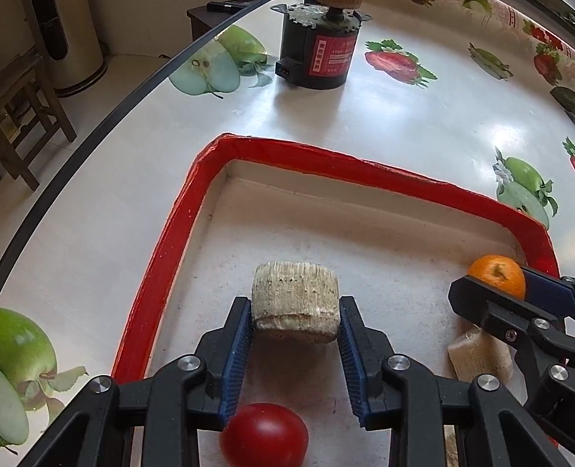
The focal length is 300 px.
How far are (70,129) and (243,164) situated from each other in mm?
1445

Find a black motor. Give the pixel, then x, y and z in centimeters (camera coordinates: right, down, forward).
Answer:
[318, 46], at (2.1, -13.0, 18.3)

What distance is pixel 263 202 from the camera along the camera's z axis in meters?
0.159

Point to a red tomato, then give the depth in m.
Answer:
[264,441], 0.084 m

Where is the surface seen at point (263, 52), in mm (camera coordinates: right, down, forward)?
(-21, -150, 220)

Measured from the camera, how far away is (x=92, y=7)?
1136mm

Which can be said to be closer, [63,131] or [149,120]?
[149,120]

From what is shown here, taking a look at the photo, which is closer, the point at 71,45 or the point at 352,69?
the point at 352,69

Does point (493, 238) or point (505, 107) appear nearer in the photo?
point (493, 238)

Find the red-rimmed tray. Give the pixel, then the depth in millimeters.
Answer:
(180,248), 126 millimeters

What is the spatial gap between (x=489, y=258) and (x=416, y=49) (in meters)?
0.276

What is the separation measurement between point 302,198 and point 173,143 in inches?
3.27

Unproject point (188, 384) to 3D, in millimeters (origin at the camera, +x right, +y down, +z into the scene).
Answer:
(-27, 41, 71)

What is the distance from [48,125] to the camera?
109.5cm

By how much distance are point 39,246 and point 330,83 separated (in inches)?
8.78

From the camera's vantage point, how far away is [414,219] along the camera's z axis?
160mm

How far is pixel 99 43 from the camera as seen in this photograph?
4.578 feet

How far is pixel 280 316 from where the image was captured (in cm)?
10.3

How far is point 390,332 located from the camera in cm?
13.2

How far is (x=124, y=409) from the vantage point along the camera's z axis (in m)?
0.063

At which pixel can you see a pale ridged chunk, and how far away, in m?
(296, 298), 0.106 m
